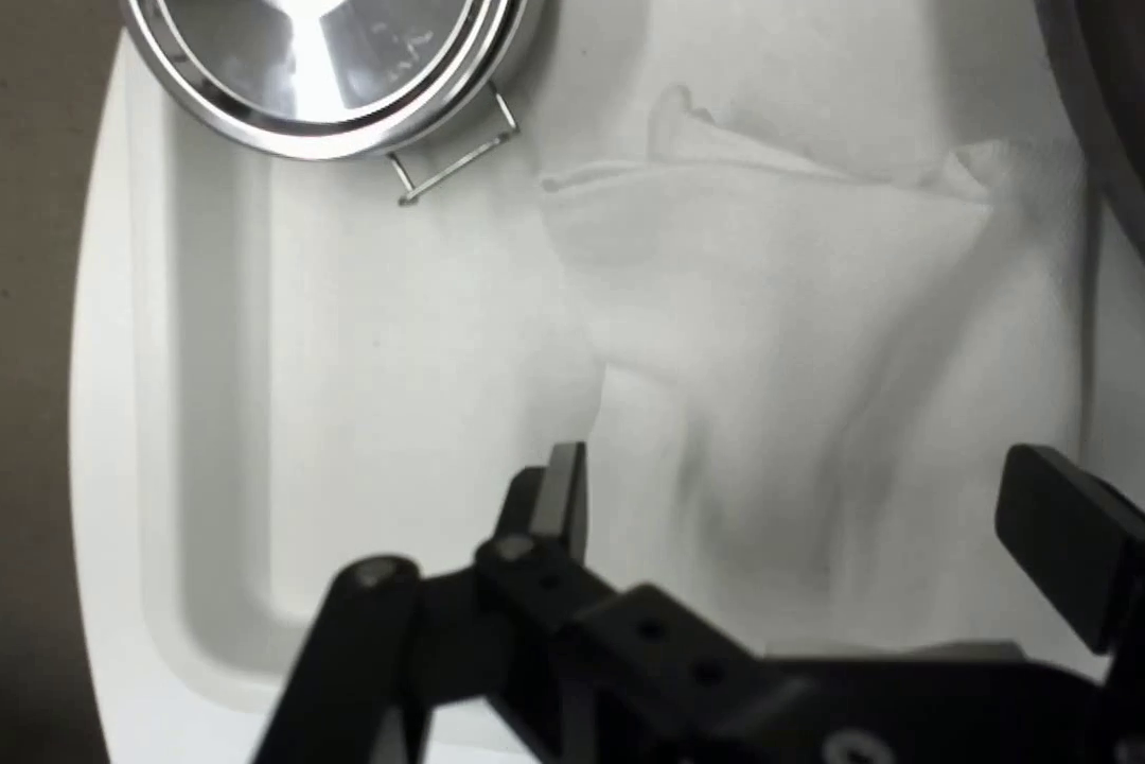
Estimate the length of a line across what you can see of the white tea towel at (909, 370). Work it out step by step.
Physical size ≈ 11.6 cm
Endpoints: (606, 367), (1081, 372)
Size in pixels = √((1081 − 606)² + (372 − 367)²) = 475 px
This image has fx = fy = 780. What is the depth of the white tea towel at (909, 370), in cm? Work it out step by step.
Distance from the camera = focal length × physical size ÷ size in pixels = 780 × 11.6 ÷ 475 = 19.0 cm
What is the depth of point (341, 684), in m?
0.09
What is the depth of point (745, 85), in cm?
21.3
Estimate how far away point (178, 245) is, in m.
0.22
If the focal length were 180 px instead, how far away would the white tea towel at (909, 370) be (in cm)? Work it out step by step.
Distance from the camera = focal length × physical size ÷ size in pixels = 180 × 11.6 ÷ 475 = 4.4 cm
